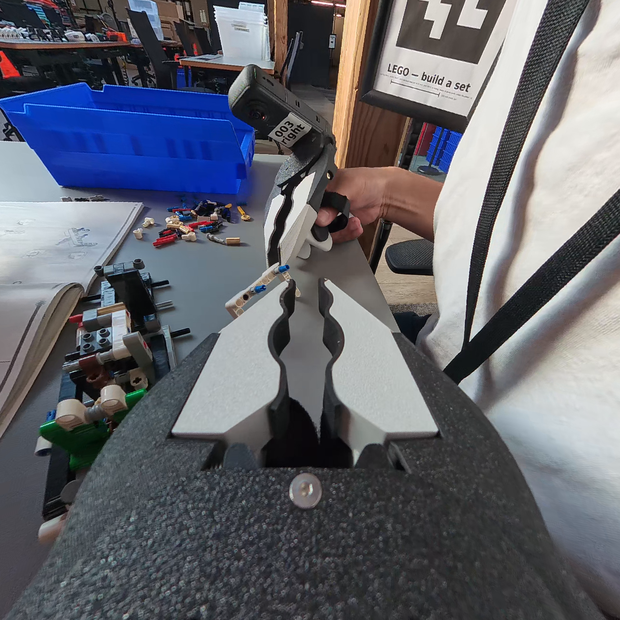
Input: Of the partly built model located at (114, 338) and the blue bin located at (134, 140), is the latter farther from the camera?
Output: Yep
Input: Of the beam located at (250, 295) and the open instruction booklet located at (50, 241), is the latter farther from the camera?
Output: Yep
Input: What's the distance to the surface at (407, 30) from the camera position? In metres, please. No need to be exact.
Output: 0.45 metres
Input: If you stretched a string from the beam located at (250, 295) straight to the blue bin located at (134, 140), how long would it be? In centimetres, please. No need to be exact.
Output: 32 centimetres
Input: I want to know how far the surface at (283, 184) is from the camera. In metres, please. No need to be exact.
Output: 0.29 metres
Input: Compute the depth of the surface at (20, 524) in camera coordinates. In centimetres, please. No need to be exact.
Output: 13 centimetres
